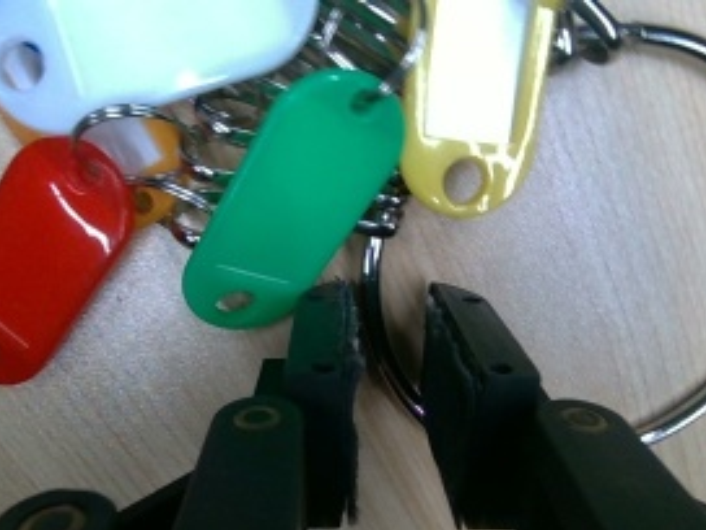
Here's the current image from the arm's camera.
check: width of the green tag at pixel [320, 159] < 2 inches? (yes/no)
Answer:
yes
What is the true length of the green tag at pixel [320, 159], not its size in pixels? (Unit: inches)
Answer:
1.9 inches
